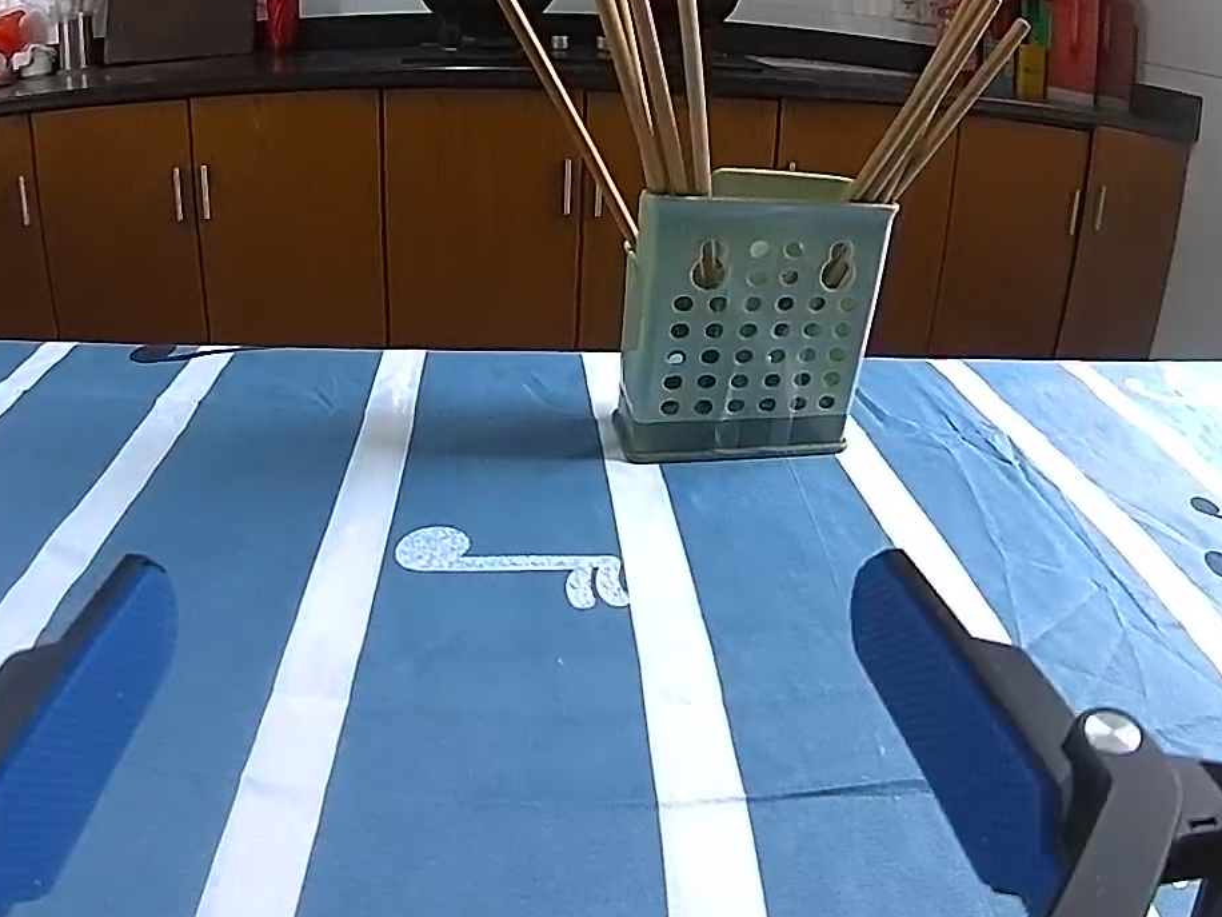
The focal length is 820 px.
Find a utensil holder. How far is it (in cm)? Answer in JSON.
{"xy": [754, 282], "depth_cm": 38.4}
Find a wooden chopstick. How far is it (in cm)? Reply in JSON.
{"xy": [702, 179], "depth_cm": 35.8}
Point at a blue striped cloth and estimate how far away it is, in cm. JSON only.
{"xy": [516, 824], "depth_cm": 21.4}
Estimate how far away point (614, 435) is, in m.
0.444
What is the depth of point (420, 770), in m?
0.232
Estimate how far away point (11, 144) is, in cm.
143.0
